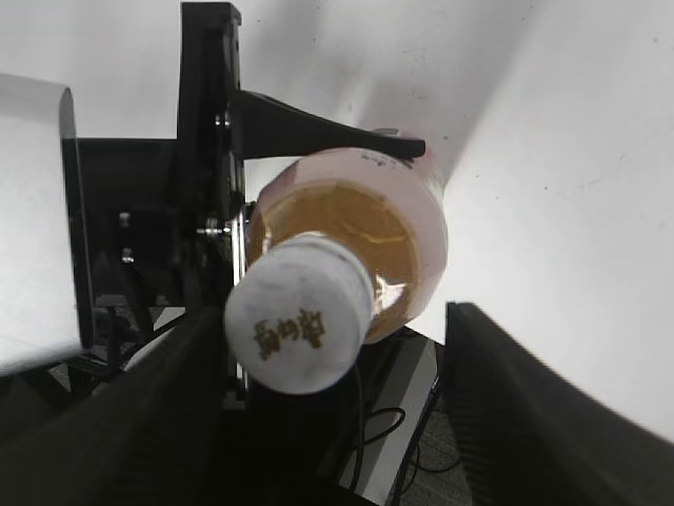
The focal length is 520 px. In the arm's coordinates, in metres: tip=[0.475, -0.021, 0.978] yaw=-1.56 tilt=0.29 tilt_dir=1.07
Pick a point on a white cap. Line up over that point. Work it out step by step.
White cap: pixel (300, 327)
Going straight down, the gripper lands at: (334, 342)
Gap right in the picture ≈ -0.003 m
Gap up in the picture ≈ 0.012 m
Picture right, in the arm's axes = (cos(yaw), sin(yaw)) = (cos(-1.56), sin(-1.56)) = (0.011, -1.000)
Picture up, in the arm's axes = (-sin(yaw), cos(yaw)) = (1.000, 0.011)
Move = gap right × picture right + gap up × picture up = -0.003 × (0.011, -1.000) + 0.012 × (1.000, 0.011) = (0.012, 0.003) m
New position = tip + move = (0.475, -0.021) + (0.012, 0.003) = (0.487, -0.018) m
Length of the move = √(0.012² + 0.003²) = 0.012 m
Lined up already (within 0.02 m)? 0.012 < 0.02, so yes
